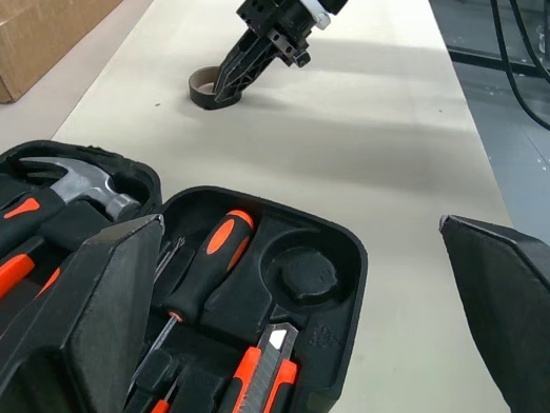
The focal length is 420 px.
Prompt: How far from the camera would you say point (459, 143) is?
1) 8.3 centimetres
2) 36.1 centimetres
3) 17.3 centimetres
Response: 2

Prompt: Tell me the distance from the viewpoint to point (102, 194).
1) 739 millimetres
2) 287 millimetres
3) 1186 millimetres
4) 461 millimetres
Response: 2

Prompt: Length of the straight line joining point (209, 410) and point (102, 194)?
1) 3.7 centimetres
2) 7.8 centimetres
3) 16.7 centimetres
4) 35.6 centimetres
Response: 3

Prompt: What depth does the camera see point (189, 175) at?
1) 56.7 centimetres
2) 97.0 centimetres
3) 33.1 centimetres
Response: 3

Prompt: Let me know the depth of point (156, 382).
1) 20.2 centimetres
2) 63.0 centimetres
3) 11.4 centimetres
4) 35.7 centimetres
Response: 1

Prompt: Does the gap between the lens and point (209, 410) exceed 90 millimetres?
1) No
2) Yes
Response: 2

